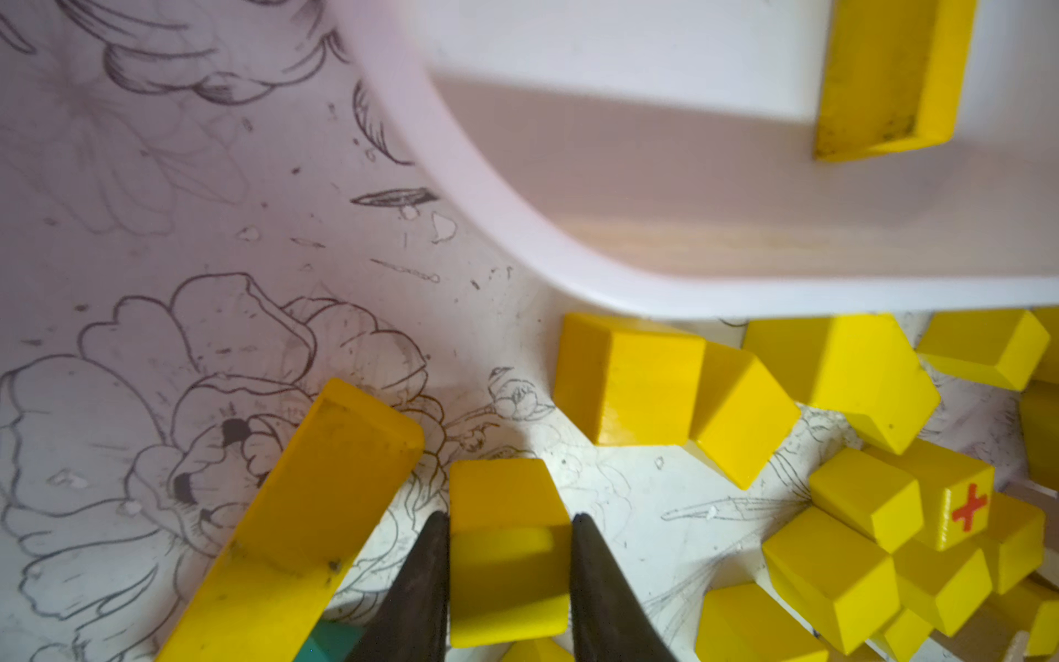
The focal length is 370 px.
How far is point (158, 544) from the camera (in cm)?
9.9
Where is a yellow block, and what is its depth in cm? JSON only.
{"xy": [354, 449], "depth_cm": 9.3}
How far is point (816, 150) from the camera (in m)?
0.13
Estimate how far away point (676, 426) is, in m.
0.10
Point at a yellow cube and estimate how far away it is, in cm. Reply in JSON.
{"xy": [509, 545], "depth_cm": 8.8}
